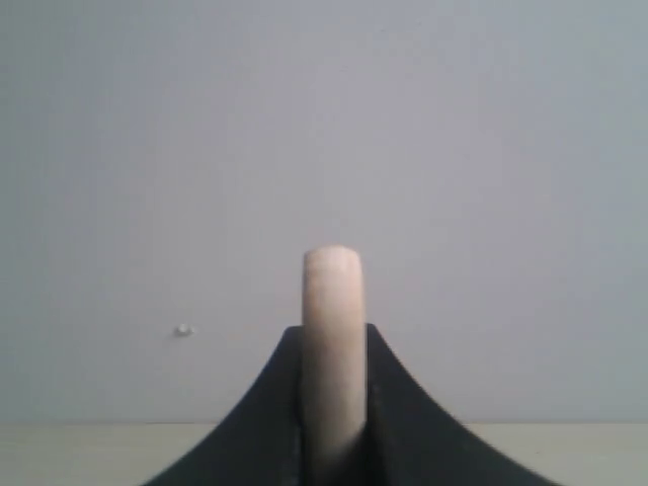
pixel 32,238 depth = 658 millimeters
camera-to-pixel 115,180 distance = 604 millimeters
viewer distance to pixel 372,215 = 515 millimeters
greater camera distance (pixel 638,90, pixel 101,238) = Pixel 101,238
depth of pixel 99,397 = 679 millimeters
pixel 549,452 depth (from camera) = 467 millimeters
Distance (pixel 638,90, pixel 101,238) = 589 millimeters
